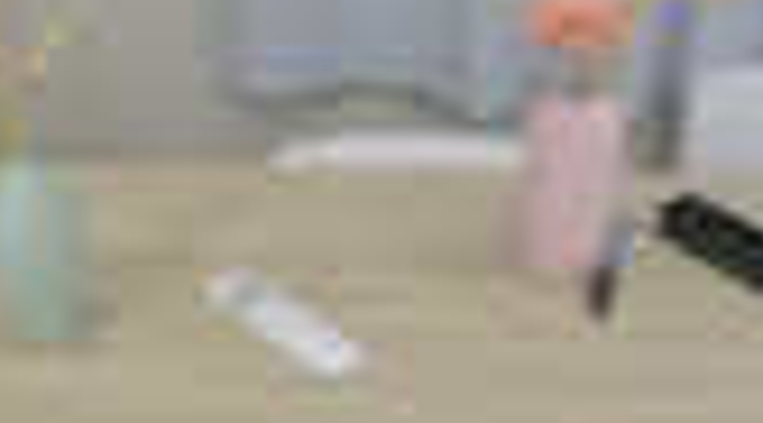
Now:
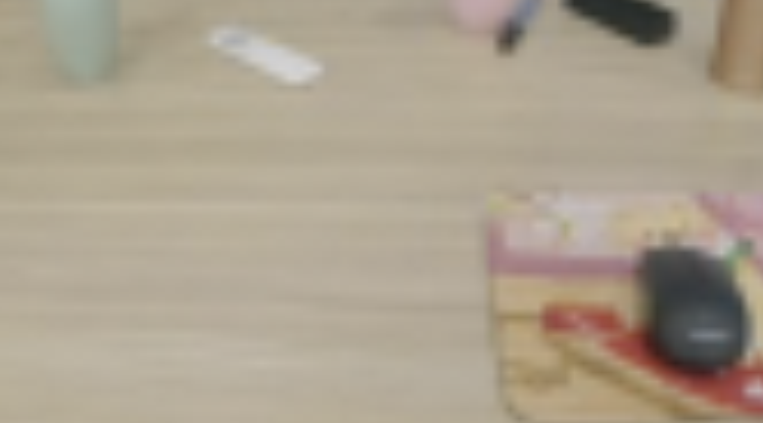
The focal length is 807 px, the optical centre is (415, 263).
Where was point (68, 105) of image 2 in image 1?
[24, 386]
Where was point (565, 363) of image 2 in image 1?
out of view
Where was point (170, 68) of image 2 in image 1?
[157, 334]
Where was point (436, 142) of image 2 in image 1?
out of view
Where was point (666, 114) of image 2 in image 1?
out of view
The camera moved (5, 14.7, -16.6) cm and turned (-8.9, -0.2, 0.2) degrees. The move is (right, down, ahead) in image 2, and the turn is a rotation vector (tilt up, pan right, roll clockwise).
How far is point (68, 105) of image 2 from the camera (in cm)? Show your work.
Same point in image 1: (24, 386)
Lens distortion: too large to triangulate
Estimated depth ≈ 65.9 cm
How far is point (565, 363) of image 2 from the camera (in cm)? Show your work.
Same point in image 1: out of view, so can't triangulate
Estimated depth ≈ 43.5 cm
